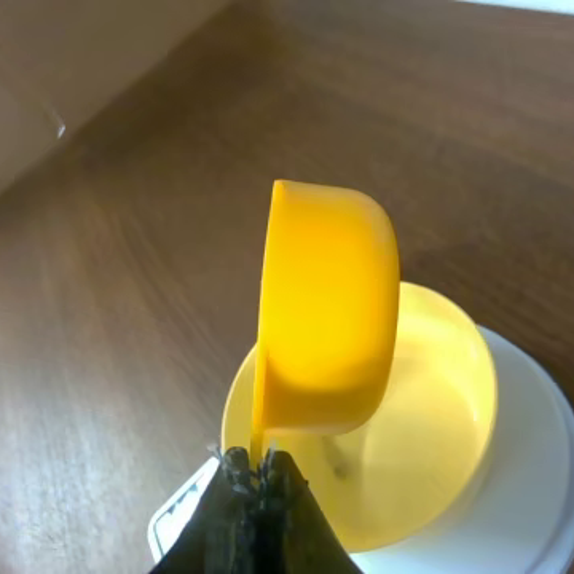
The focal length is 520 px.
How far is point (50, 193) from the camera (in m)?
0.76
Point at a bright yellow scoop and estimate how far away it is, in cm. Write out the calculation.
Position in the image: (330, 270)
Endpoints: (259, 320), (395, 330)
Size in pixels = √((395 − 259)² + (330 − 320)²) = 136 px
Physical size ≈ 2.7 cm
Distance = focal length × physical size / size in pixels = 520 × 2.7 / 136 = 10.3 cm
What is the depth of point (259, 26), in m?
0.74
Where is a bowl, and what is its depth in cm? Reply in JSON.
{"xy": [394, 472], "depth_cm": 22.7}
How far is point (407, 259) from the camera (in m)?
0.35
